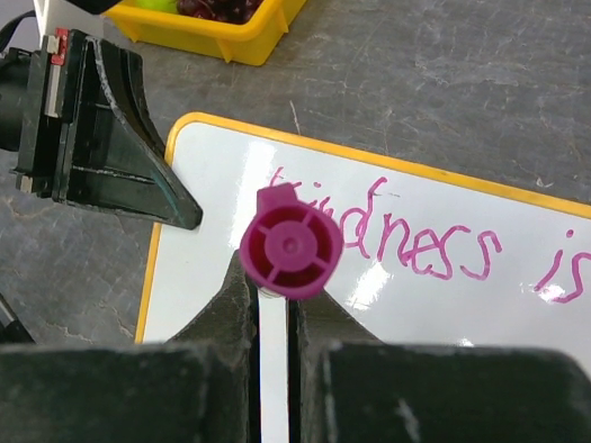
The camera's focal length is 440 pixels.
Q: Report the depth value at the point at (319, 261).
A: About 8.1 centimeters.
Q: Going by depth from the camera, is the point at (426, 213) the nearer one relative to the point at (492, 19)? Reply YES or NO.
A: YES
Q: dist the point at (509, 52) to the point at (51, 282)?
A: About 48.9 centimeters.
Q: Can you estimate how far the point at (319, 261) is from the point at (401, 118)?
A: Close to 35.9 centimeters.
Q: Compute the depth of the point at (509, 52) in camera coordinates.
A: 41.9 centimeters, roughly.
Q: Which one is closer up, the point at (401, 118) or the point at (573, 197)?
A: Going with the point at (573, 197).
